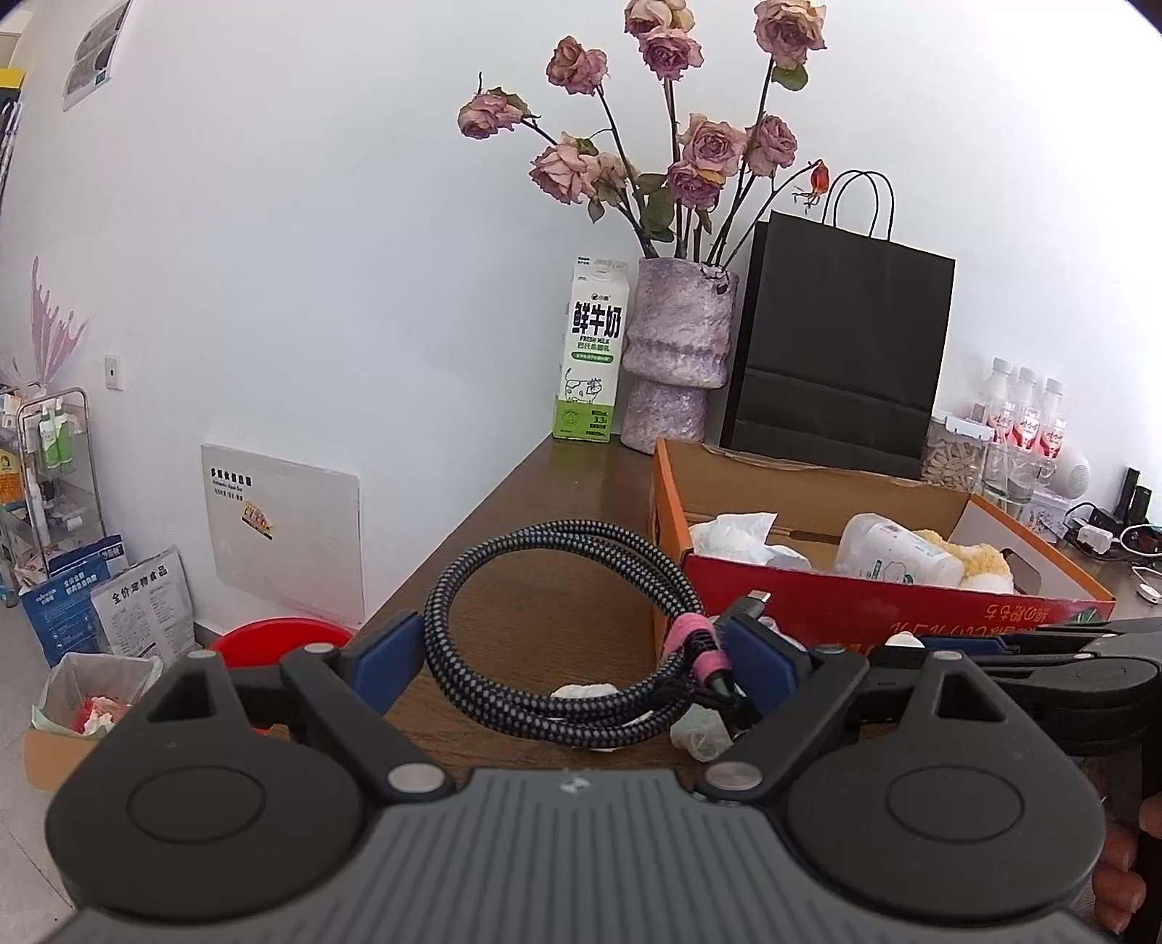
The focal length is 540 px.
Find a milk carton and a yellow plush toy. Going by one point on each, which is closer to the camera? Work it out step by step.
Milk carton: at (595, 326), depth: about 64.8 cm
Yellow plush toy: at (986, 568), depth: about 30.2 cm
Depths: 30.2 < 64.8
Closer: yellow plush toy
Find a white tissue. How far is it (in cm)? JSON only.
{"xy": [732, 536], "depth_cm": 33.3}
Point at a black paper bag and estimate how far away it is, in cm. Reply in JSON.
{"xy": [844, 316], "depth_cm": 57.7}
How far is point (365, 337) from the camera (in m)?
0.82
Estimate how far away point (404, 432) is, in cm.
85.2
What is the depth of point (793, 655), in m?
0.11
